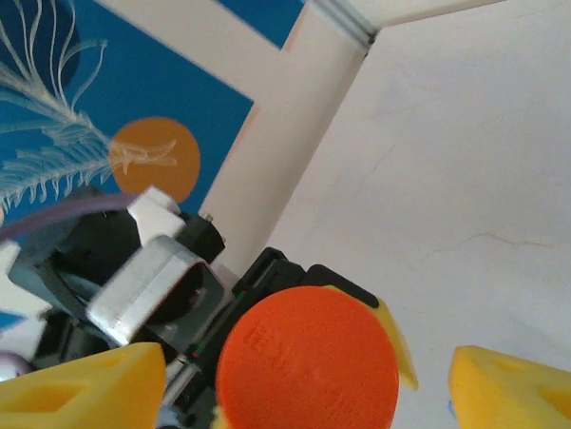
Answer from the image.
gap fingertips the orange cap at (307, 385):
8 mm.
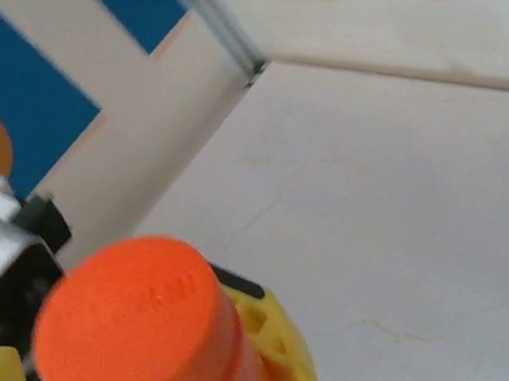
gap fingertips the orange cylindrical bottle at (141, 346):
52 mm.
